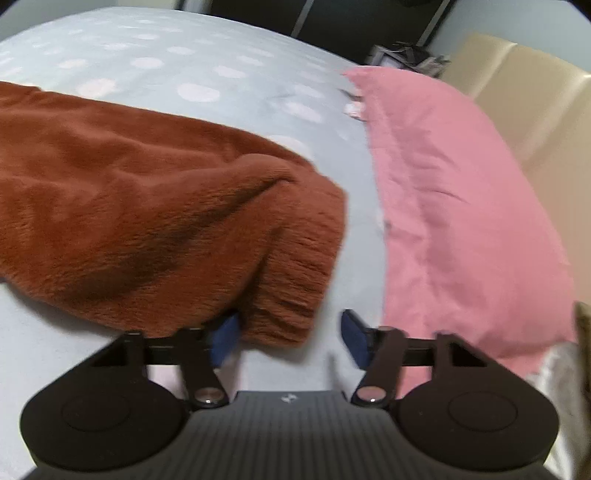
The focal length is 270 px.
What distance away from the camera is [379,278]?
0.26 meters

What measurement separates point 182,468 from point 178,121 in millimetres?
262

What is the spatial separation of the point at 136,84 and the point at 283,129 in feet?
0.82

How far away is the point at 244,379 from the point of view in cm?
16.1

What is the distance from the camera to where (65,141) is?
16.4cm

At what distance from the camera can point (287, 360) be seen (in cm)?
17.9

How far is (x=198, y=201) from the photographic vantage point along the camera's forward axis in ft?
0.44

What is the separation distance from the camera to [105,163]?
6.71 inches

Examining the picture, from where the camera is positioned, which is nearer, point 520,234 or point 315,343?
point 315,343

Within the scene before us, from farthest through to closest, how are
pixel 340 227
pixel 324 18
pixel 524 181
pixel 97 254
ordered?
1. pixel 324 18
2. pixel 524 181
3. pixel 340 227
4. pixel 97 254

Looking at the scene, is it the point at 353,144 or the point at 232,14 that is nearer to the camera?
the point at 353,144

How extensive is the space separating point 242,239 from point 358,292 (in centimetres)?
13.4

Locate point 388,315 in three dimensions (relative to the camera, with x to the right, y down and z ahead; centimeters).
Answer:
(8.7, 6.1, 23.4)

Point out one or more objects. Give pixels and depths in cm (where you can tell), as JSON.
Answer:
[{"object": "pink pillow", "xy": [462, 203], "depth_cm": 28.2}, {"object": "beige headboard", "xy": [536, 96]}]

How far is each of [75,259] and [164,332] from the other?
0.07m

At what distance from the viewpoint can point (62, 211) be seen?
0.397 feet

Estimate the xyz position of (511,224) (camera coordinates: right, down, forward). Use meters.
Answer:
(0.271, -0.030, 0.263)

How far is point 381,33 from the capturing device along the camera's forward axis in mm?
1515
